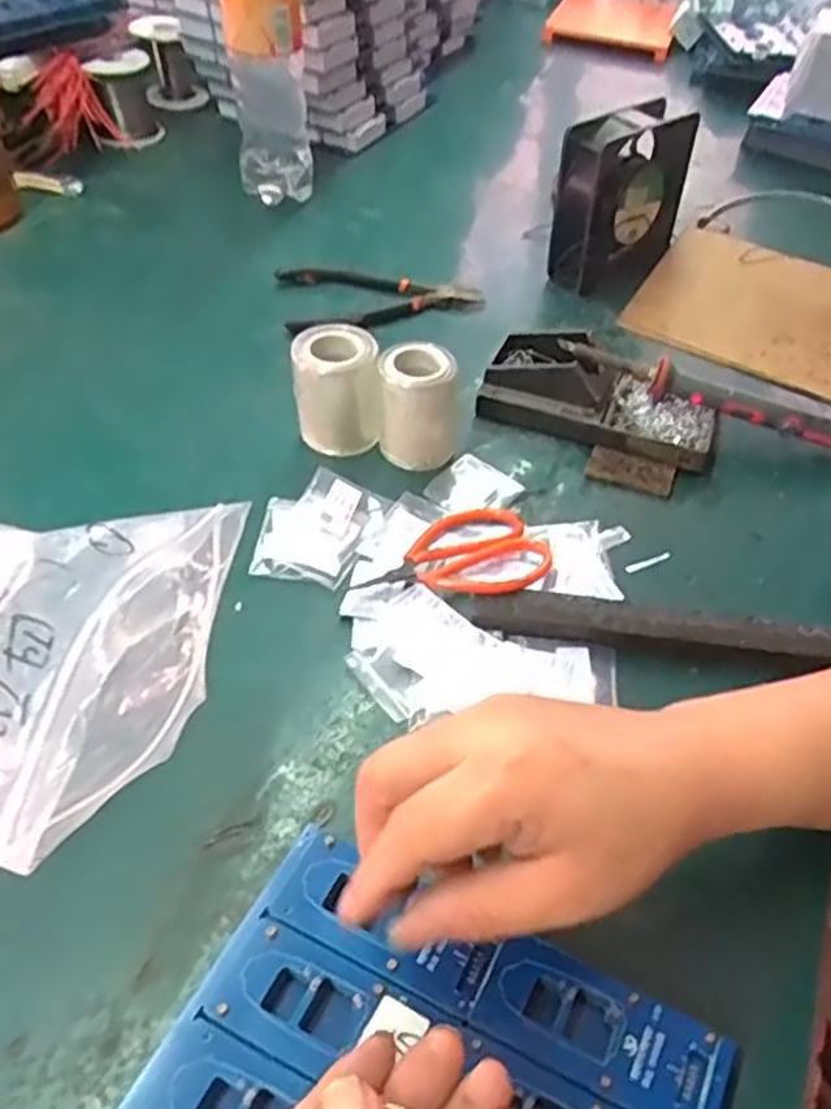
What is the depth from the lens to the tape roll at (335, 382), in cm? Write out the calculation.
Opposite edges: (333, 324), (339, 457)
True span across the view ≈ 8.6 cm
Span in pixels = sqrt((339 - 333)^2 + (457 - 324)^2) = 133 px
Focal length ≈ 830 px
Depth = focal length * true span / span in pixels = 830 * 8.6 / 133 = 53.7 cm
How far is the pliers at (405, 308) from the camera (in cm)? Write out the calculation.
Opposite edges: (284, 324), (484, 303)
True span across the view ≈ 15.9 cm
Span in pixels = sqrt((484 - 284)^2 + (324 - 303)^2) = 201 px
Depth = focal length * true span / span in pixels = 830 * 15.9 / 201 = 65.7 cm
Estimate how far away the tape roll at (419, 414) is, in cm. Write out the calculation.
Opposite edges: (418, 342), (420, 472)
True span across the view ≈ 8.2 cm
Span in pixels = sqrt((420 - 418)^2 + (472 - 342)^2) = 130 px
Depth = focal length * true span / span in pixels = 830 * 8.2 / 130 = 52.4 cm
